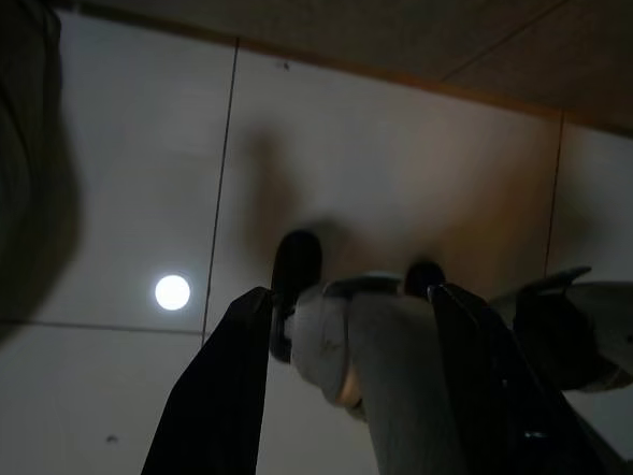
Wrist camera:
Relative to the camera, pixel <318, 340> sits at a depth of 29.2 cm.
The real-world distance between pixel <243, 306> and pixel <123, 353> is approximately 59.1 cm.
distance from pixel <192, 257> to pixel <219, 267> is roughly 4.0 cm
